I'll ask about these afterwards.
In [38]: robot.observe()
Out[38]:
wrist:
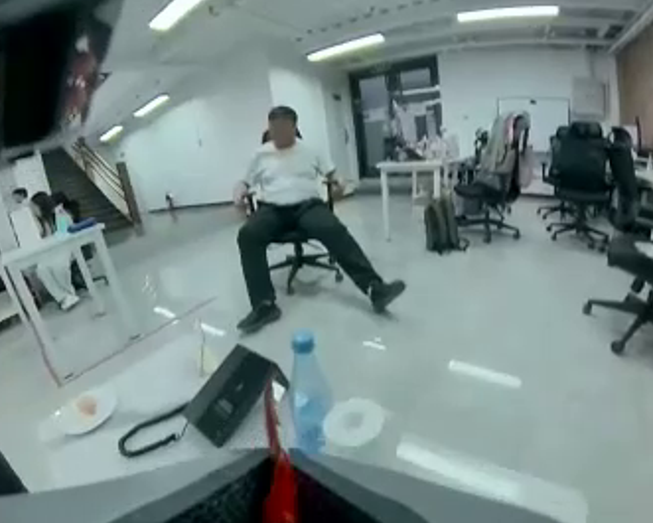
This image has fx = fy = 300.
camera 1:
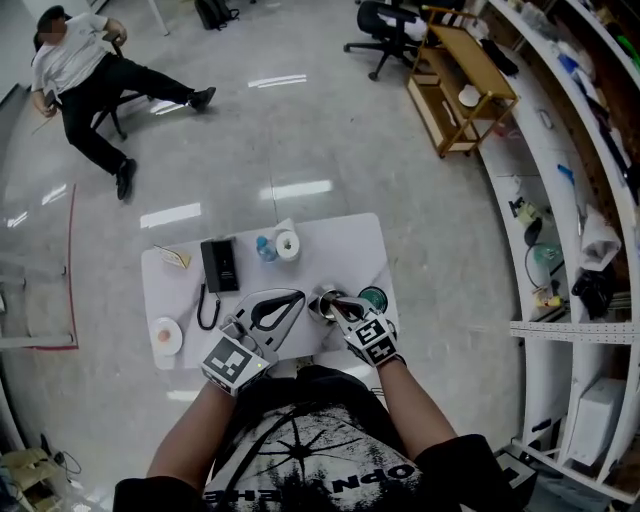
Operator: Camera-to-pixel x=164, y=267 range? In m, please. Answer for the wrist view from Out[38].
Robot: 3.1
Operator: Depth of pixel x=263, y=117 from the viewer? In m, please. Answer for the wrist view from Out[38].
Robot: 4.3
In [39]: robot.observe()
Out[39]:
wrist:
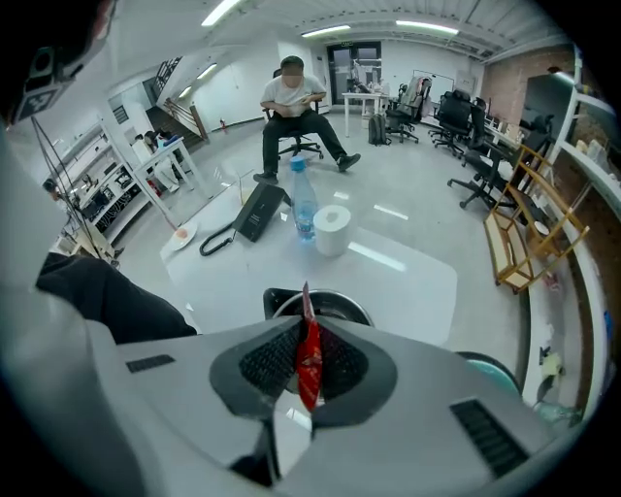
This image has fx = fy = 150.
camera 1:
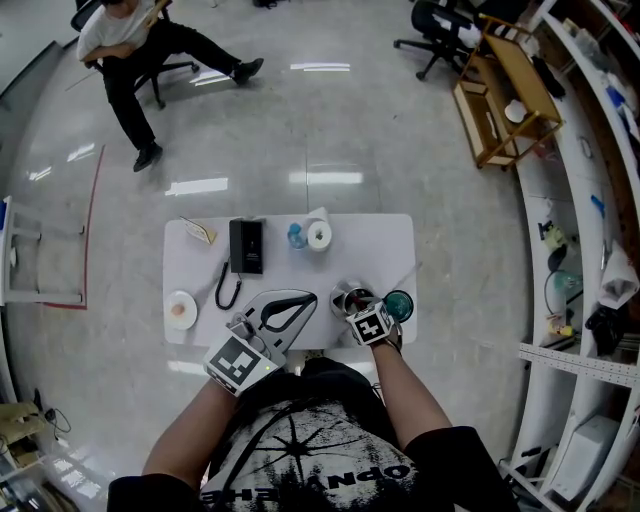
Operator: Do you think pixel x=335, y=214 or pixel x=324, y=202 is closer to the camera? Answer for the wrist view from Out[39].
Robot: pixel x=335, y=214
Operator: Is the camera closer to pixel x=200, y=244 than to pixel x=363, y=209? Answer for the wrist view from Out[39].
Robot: yes
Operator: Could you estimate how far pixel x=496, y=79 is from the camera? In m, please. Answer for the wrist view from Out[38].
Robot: 4.3
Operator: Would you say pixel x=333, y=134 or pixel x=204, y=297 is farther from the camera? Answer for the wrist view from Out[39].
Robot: pixel x=333, y=134
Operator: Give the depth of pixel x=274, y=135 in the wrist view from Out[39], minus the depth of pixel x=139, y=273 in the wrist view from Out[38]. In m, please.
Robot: -1.9
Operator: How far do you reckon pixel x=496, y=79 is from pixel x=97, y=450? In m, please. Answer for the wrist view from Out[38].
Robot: 6.1
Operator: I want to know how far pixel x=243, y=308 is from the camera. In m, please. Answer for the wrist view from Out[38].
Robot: 1.9
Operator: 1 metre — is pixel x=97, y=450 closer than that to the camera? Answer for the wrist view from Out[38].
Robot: yes
